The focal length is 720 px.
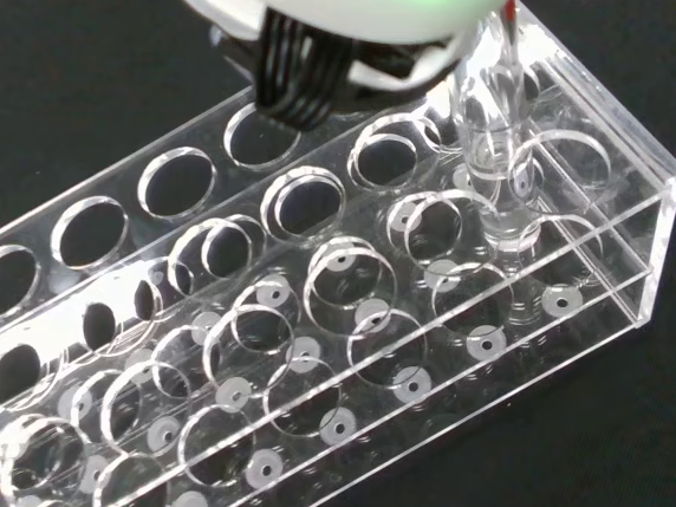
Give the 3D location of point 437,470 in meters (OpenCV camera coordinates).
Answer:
(0.027, 0.059, 0.197)

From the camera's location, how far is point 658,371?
194 millimetres

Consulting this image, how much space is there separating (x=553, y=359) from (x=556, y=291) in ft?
0.065

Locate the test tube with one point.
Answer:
(493, 150)

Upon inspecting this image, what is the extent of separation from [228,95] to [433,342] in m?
0.132

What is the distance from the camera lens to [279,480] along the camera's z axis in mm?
206

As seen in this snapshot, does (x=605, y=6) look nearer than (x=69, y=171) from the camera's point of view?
Yes

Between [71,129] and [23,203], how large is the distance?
3.6 centimetres

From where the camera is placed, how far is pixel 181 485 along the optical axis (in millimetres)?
213

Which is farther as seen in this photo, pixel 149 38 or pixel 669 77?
pixel 149 38

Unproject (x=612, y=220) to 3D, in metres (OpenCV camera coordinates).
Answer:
(0.054, -0.006, 0.142)

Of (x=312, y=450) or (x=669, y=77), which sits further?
(x=669, y=77)

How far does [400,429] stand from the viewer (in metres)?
0.204

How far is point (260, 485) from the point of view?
8.10 inches

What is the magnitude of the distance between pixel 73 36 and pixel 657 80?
239mm

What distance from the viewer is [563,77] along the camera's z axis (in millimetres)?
154

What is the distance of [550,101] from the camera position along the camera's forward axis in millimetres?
157

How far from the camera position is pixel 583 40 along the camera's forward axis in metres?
0.248
